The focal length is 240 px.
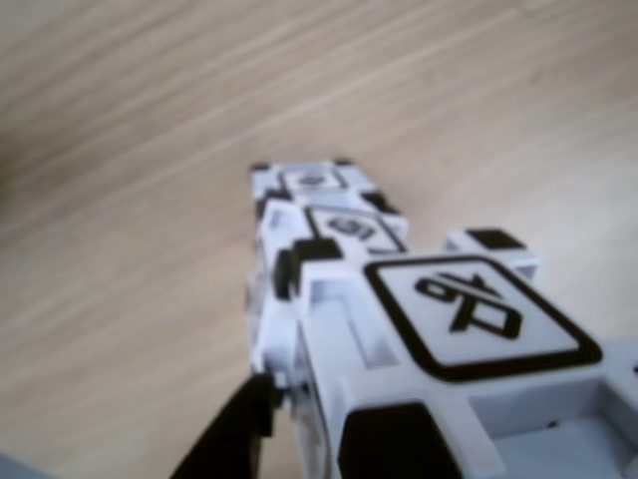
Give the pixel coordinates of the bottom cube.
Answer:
(310, 180)

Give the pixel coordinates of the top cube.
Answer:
[469,339]

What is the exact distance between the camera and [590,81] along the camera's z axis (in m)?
0.127
